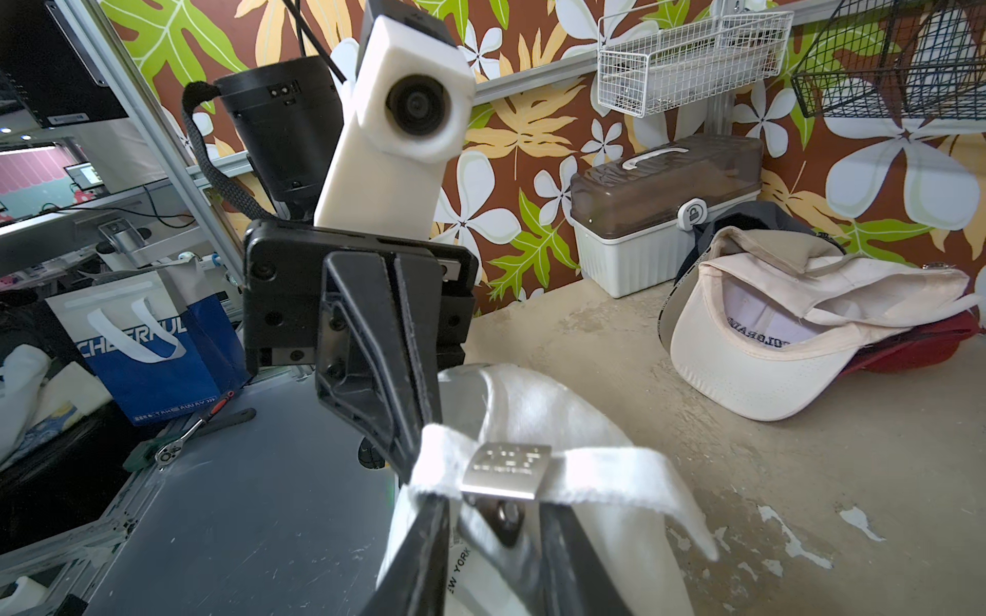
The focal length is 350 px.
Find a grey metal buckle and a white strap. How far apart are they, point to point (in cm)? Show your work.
Grey metal buckle: at (508, 467), depth: about 8.6 cm
White strap: at (121, 341), depth: about 64.2 cm
Offset in the image plane: about 69.3 cm
Depth offset = 64.2 - 8.6 = 55.6 cm
Straight-line distance = sqrt(offset in the image plane^2 + depth offset^2) = sqrt(69.3^2 + 55.6^2) = 88.8 cm
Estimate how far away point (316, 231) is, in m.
0.143
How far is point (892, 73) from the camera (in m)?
0.470
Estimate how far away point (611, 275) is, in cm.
68.7
